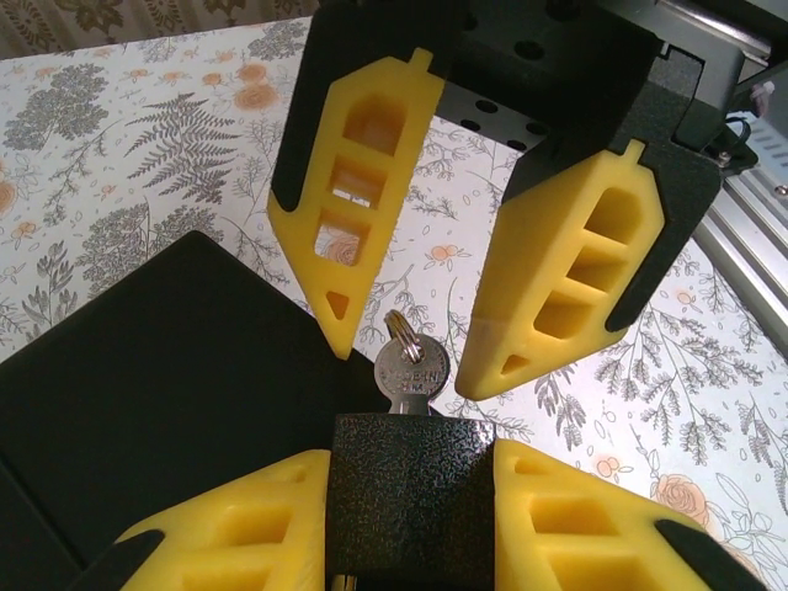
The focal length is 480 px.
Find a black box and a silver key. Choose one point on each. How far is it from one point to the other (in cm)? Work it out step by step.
Black box: at (161, 383), depth ≈ 11.2 cm
Silver key: at (409, 371), depth ≈ 10.2 cm
Gap in the image plane ≈ 5.8 cm
Depth gap = 11.2 - 10.2 = 1.0 cm
Straight-line distance = √(gap in the image plane² + depth gap²) = √(5.8² + 1.0²) = 5.9 cm
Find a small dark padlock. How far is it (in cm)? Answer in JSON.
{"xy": [413, 505], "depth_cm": 8.2}
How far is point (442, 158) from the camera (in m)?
0.41
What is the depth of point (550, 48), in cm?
10.1
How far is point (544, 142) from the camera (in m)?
0.13
